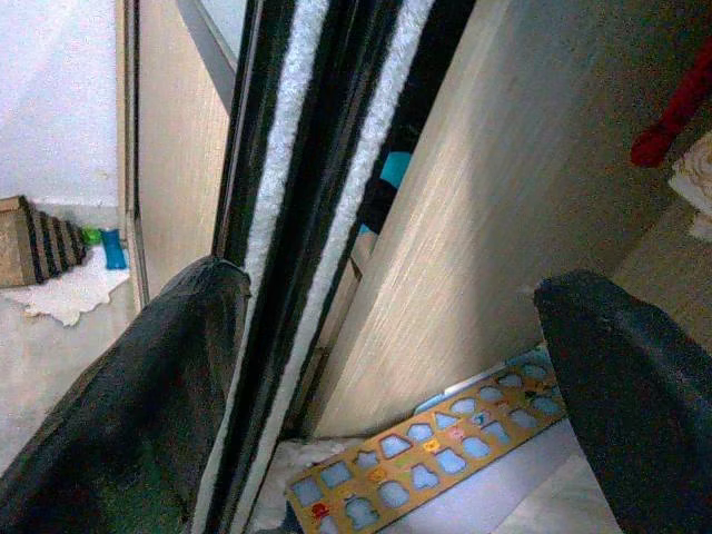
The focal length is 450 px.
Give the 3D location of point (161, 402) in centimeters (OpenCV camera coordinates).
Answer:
(-2.6, 1.9, 6.0)

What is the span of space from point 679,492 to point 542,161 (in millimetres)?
343

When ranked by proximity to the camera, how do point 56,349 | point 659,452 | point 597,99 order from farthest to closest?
point 56,349, point 597,99, point 659,452

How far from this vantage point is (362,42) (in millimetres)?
153

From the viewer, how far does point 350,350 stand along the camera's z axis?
413mm

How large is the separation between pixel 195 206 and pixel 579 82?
0.316 meters

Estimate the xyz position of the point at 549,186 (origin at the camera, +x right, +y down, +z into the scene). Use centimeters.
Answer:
(16.8, -6.6, 39.2)

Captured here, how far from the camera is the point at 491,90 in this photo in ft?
0.962

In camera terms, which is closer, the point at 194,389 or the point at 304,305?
the point at 194,389

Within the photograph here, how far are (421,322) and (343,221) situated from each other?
0.875ft

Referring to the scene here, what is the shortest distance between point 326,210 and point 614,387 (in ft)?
0.446

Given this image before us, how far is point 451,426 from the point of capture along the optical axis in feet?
1.764

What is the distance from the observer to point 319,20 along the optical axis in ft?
0.493

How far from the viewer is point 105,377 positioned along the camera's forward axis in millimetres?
60

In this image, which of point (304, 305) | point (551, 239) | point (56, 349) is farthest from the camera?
point (56, 349)

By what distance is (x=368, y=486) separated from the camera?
0.474 meters

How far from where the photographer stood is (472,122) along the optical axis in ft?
0.997

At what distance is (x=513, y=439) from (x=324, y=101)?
0.494 meters

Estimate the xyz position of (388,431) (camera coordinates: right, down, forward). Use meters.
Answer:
(0.037, 0.197, 0.525)

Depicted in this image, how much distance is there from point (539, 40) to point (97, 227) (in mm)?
1109

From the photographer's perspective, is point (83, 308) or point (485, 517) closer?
point (485, 517)

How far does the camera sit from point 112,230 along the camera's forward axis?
1119 millimetres

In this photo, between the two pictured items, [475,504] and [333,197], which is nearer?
[333,197]
